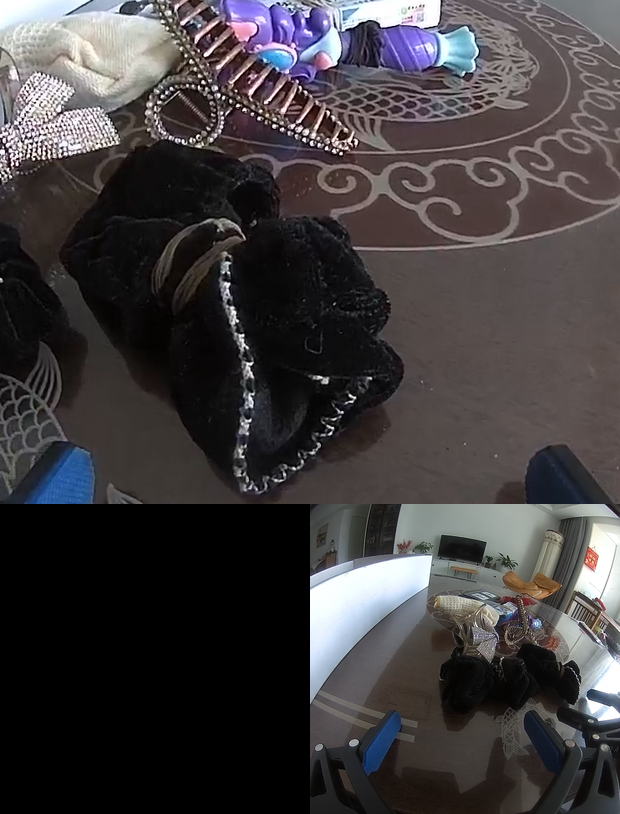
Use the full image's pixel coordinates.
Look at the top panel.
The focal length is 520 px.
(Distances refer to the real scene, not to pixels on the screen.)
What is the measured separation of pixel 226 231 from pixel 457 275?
2.78 inches

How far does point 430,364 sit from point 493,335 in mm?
22

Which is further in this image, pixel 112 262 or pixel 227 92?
pixel 227 92

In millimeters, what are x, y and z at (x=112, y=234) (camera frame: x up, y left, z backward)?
(5, 53, -130)

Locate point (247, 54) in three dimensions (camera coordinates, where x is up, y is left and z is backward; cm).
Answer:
(7.2, 2.2, -17.6)

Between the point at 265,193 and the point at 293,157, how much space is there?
1.79 inches

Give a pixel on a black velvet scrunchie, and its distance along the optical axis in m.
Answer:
[248,303], 0.106 m

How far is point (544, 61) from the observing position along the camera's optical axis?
249mm

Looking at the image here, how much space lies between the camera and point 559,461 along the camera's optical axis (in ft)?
0.300

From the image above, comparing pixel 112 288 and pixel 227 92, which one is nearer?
pixel 112 288

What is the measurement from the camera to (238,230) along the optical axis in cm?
12.7

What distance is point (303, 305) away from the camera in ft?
0.349

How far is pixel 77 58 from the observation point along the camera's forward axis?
0.596 ft

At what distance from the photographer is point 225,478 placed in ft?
0.365

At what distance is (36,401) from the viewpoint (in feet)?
0.409

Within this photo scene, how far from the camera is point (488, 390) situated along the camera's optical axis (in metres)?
0.124

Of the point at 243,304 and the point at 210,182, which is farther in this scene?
the point at 210,182
